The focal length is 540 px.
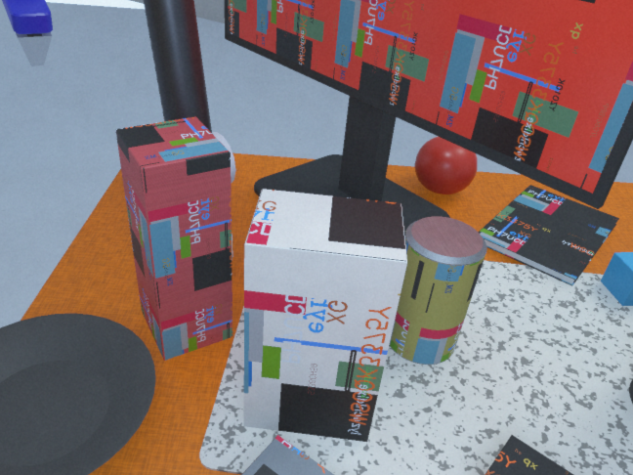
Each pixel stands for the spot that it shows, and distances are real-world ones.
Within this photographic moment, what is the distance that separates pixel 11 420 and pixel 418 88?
0.471 meters

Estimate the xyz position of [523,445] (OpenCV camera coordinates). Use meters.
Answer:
(0.146, 0.147, 0.391)

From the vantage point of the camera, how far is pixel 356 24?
59.1 centimetres

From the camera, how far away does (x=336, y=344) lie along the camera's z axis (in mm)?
366

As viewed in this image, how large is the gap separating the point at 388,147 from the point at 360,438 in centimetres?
35.7

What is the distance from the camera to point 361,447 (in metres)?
0.422

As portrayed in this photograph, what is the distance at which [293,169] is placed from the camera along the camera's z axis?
0.758m

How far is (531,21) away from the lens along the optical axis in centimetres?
44.9

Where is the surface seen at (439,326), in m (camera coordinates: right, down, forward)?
(0.103, 0.075, 0.464)

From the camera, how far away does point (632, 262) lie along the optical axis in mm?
583

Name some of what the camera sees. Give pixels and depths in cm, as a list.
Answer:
- box (180, 231): 41.0 cm
- book (549, 233): 67.5 cm
- can (436, 288): 44.1 cm
- plate (32, 403): 42.5 cm

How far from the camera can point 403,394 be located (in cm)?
46.7

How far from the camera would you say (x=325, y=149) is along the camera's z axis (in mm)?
2683

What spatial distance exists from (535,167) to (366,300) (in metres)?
0.243

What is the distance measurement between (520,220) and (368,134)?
224 millimetres
